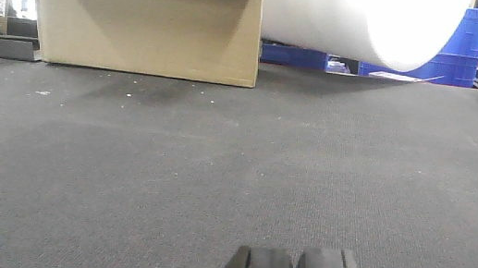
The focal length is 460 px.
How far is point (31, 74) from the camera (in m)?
0.89
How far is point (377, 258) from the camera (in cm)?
39.8
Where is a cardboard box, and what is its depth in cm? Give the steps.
Pixel: (173, 29)
Opposite edges: (39, 33), (260, 33)
Size in pixels = 260 - 39 = 221 px
Real size ≈ 45.0 cm
Distance = focal length × real size / size in pixels = 460 × 45.0 / 221 = 93.7 cm
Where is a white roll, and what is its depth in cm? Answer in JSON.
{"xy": [393, 24], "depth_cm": 105.6}
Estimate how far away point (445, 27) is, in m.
1.23
